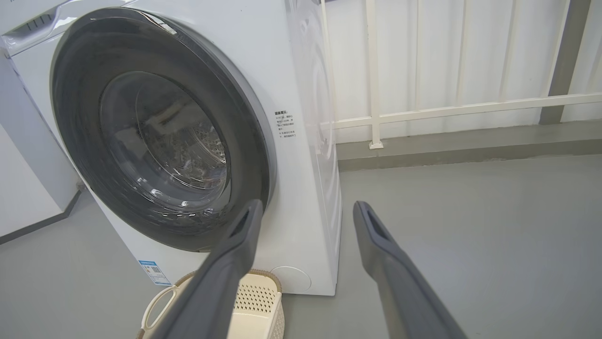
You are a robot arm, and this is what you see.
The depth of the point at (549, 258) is five hundred fifty-two millimetres.
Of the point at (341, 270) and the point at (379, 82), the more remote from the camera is the point at (379, 82).
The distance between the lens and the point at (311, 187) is four hundred twenty-four millimetres.
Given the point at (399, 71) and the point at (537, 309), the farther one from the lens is the point at (399, 71).
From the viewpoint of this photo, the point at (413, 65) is one thousand thirty-nine millimetres away.
